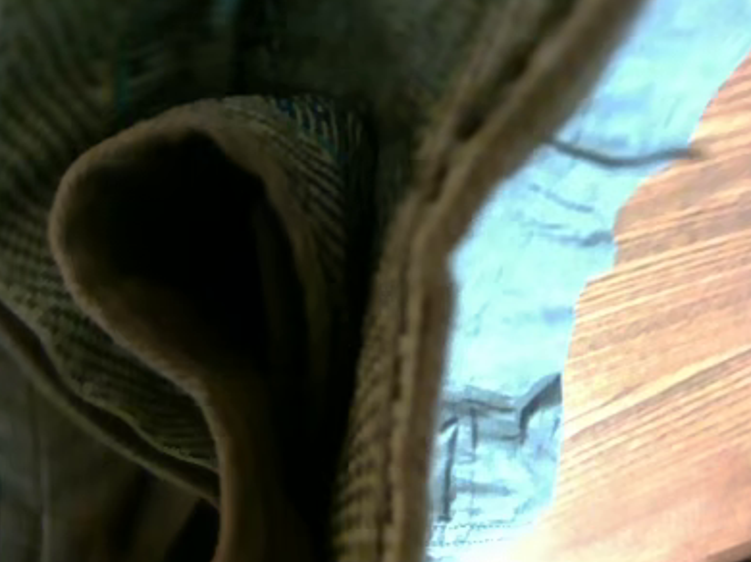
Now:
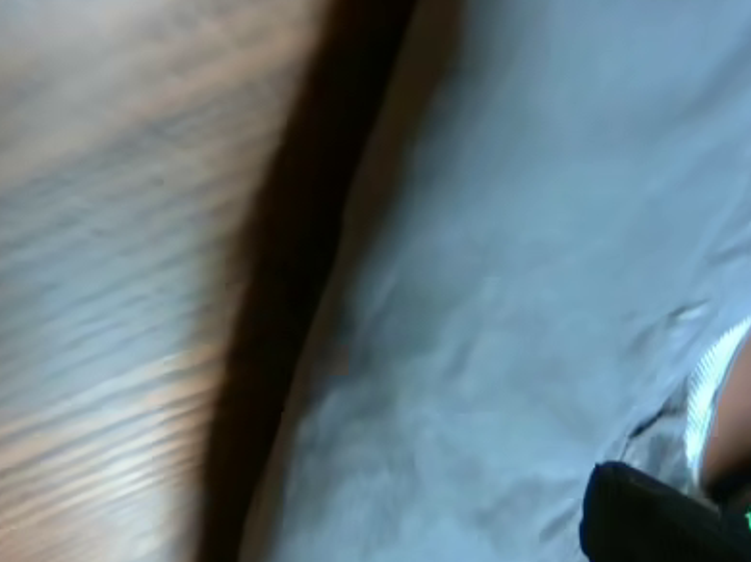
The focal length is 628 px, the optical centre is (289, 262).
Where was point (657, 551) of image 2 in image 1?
on the gripper
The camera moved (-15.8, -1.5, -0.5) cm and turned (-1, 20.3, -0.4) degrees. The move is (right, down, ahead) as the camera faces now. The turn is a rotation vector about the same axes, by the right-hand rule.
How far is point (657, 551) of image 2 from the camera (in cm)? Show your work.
Same point in image 1: it moves with the camera, so can't triangulate
Estimated depth ≈ 7.7 cm
